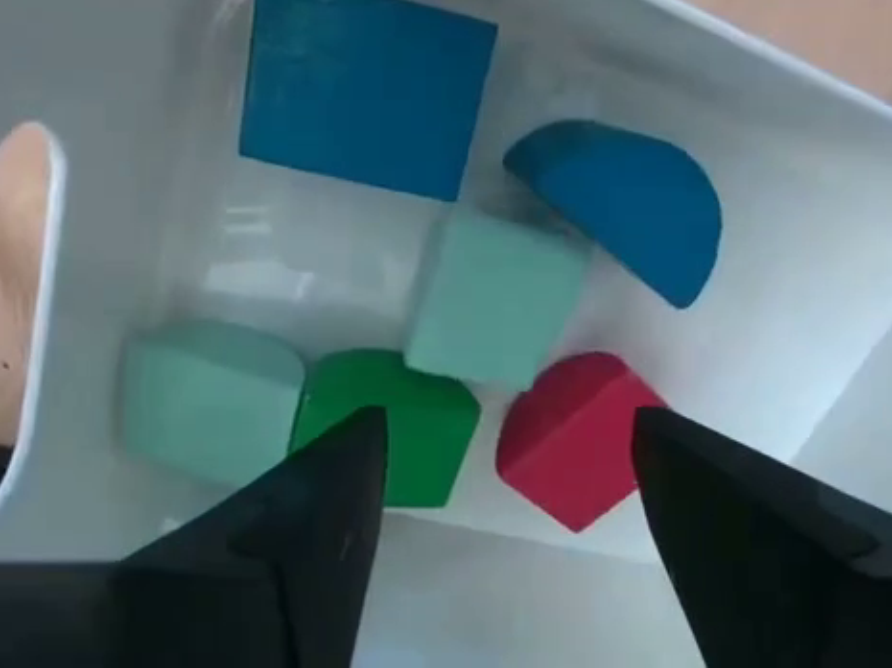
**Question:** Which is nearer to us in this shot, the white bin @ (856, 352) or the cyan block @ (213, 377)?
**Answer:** the cyan block

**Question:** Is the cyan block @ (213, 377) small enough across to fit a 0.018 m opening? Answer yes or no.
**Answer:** no

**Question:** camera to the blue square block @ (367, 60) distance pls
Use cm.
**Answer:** approximately 10.3 cm

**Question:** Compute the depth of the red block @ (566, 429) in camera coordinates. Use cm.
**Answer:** approximately 13.9 cm

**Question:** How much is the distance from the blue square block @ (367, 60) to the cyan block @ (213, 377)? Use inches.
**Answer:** approximately 2.8 in

